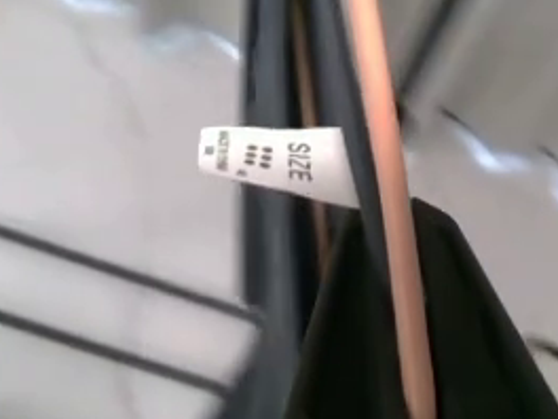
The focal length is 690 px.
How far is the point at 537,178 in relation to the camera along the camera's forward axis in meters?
1.530

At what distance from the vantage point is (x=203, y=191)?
1.362 meters

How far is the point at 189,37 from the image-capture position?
1515mm

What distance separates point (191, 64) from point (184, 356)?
0.639 meters

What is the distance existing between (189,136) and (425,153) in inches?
20.08

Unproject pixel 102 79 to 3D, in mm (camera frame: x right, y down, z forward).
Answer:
(-357, -265, 1447)

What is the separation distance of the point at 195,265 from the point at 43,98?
1.510 feet

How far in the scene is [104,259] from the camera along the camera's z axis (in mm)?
1263

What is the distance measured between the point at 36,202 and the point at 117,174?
6.03 inches

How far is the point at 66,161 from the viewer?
4.405ft

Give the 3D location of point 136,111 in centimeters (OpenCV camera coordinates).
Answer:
(-28.5, -19.8, 142.4)

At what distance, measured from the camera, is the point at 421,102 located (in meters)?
1.367

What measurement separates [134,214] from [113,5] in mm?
506

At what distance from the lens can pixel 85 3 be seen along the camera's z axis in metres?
1.524

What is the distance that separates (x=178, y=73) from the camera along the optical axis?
58.48 inches

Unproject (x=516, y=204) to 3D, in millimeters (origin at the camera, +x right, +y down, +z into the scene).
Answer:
(531, -13, 1491)

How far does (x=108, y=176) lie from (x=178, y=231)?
17.3cm

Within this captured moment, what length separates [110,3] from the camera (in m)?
1.529
